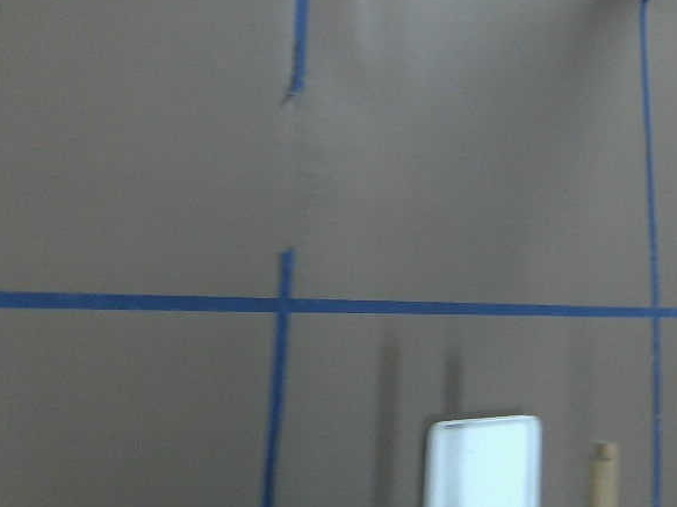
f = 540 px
camera depth of pixel <584, 204>	0.499 metres
deeper of pixel <603, 316> and pixel <148, 4>	Pixel <603, 316>
est. distance pixel <422, 36> to pixel <372, 117>	0.093 metres
pixel <422, 36> depth	0.454 metres
Euclidean distance pixel <148, 4> to pixel <584, 204>	0.403 metres
